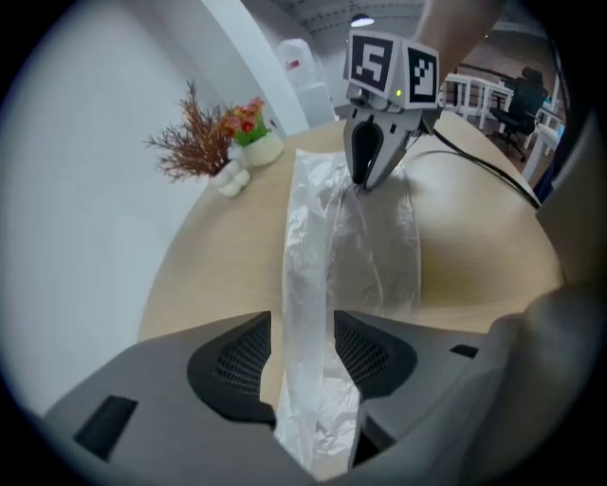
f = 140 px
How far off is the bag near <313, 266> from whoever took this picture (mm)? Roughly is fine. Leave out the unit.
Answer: 180
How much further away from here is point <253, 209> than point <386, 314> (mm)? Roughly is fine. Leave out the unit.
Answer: 202
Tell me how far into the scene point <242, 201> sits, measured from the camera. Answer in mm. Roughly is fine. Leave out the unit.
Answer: 369
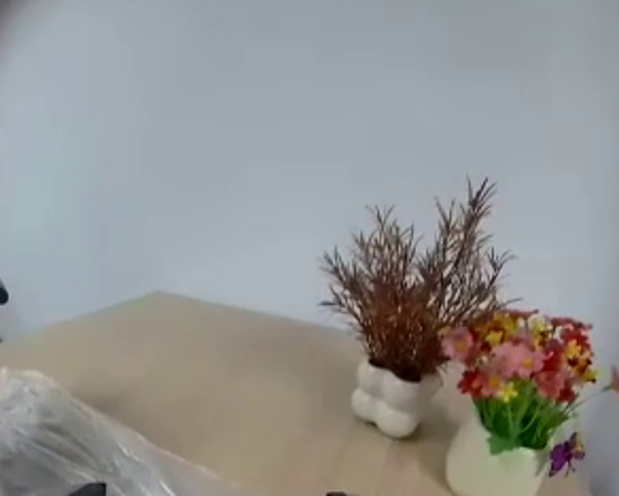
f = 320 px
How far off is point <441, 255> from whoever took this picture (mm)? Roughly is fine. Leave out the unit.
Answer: 352
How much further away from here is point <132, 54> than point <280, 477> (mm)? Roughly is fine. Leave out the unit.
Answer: 612
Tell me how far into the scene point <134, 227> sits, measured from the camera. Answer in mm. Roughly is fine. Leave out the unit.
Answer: 947
